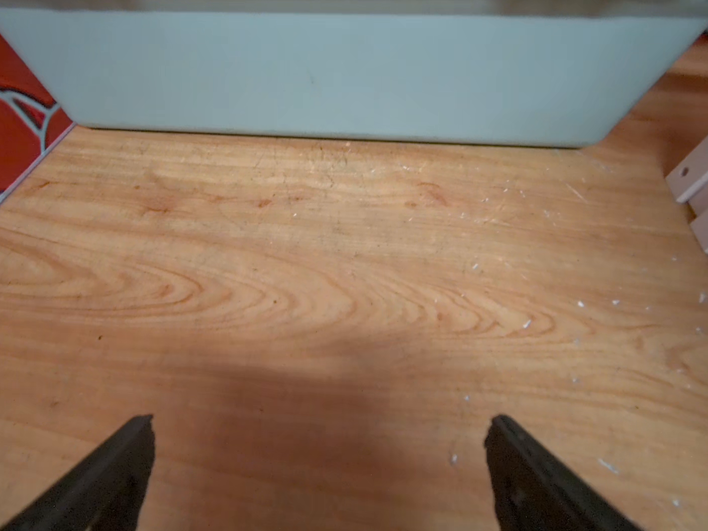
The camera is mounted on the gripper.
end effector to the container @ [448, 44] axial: 150 millimeters
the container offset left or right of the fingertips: Right 74 millimeters
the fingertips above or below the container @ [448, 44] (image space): Below
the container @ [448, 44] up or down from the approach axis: Up
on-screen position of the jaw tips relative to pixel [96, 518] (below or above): Above
